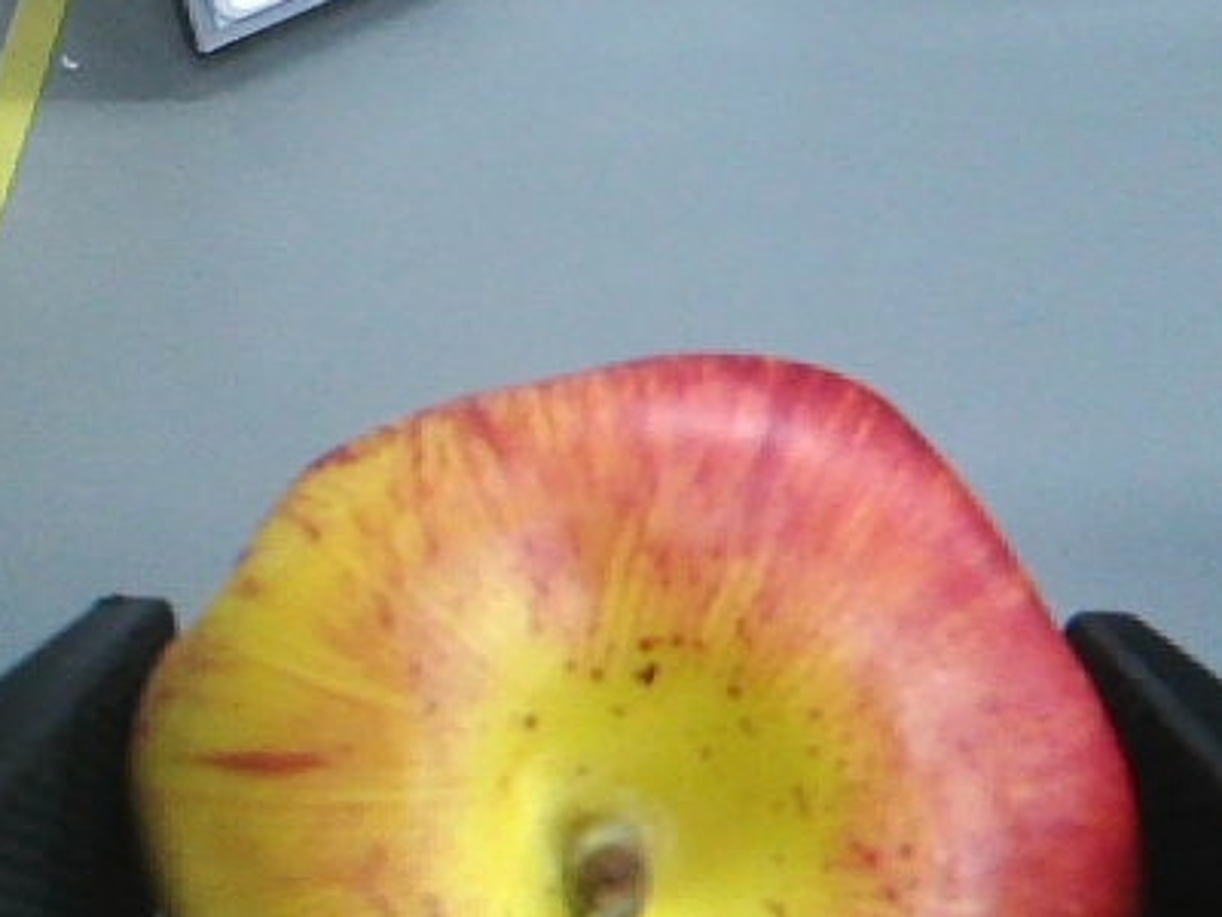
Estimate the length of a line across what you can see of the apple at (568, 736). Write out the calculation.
Actual span ≈ 6.7 cm
Opposite edges: (135, 736), (1113, 736)
Span in the image = 1113 − 135 = 978 px
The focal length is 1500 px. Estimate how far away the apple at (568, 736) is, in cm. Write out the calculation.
Depth = focal length × actual span ÷ span in the image = 1500 × 6.7 ÷ 978 = 10.3 cm
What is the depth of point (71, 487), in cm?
130.4
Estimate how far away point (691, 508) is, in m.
0.105
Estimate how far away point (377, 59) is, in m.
1.648
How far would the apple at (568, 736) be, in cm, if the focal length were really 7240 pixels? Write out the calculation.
Depth = focal length × actual span ÷ span in the image = 7240 × 6.7 ÷ 978 = 49.6 cm
